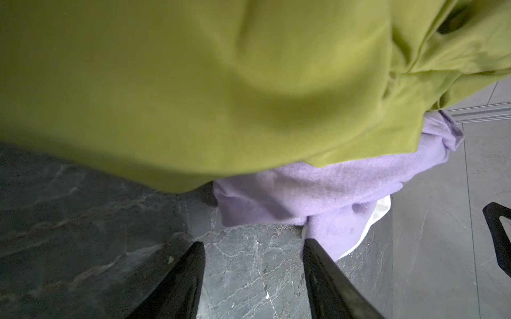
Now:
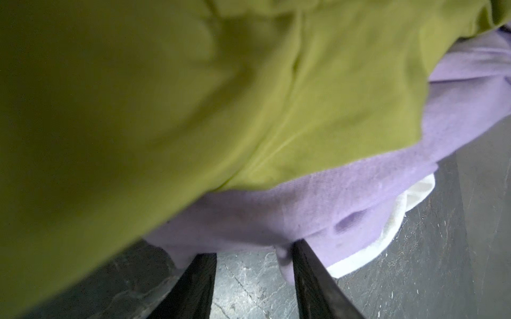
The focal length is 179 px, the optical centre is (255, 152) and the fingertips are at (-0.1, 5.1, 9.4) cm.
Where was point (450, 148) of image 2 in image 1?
[416, 170]
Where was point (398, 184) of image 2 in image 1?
[387, 186]
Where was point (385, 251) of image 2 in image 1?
[343, 262]
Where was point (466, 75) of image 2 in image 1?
[426, 131]
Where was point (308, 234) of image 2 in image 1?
[340, 207]
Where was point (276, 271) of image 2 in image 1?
[276, 252]
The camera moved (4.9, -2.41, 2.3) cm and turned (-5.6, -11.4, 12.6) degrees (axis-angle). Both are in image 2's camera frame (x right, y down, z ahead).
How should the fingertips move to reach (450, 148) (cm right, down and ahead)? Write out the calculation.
Match in image 1: (416, 170)
Lens distortion: small
Corrected for the turn = (416, 170) rotated by (5.6, 11.4, -12.6) degrees = (495, 106)
Shift in x = 495 - 450 = 45 px
Pixels from centre = 495 - 255 = 240 px
Depth = (focal length * move right - pixels from centre * move ahead) / shift = (179 * 4.9 - 240 * 2.3) / 45 = (877.1 - 552) / 45 = 325.1 / 45 = 7.2 cm
Right of the camera = (x - centre x) * depth / focal length = (450 - 255) * 7.2 / 179 = 7.8 cm
Down from the camera = (y - centre y) * depth / focal length = (148 - 152) * 7.2 / 179 = -0.2 cm
From the fingertips = (right, down, depth) - fingertips = (7.8, -0.2, 7.2) - (-0.1, 5.1, 9.4) = (7.9, -5.3, -2.2) cm
Would closing now pinch that exact spot? no
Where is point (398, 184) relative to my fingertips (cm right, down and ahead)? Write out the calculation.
Match in image 1: (387, 186)
Lens distortion: small
Corrected for the turn = (387, 186) rotated by (5.6, 11.4, -12.6) degrees = (454, 134)
Shift in x = 454 - 398 = 56 px
Pixels from centre = 454 - 255 = 199 px
Depth = (focal length * move right - pixels from centre * move ahead) / shift = (179 * 4.9 - 199 * 2.3) / 56 = (877.1 - 457.7) / 56 = 419.4 / 56 = 7.5 cm
Right of the camera = (x - centre x) * depth / focal length = (398 - 255) * 7.5 / 179 = 6.0 cm
Down from the camera = (y - centre y) * depth / focal length = (184 - 152) * 7.5 / 179 = 1.3 cm
From the fingertips = (right, down, depth) - fingertips = (6.0, 1.3, 7.5) - (-0.1, 5.1, 9.4) = (6.1, -3.8, -1.9) cm
Would closing now pinch that exact spot? no
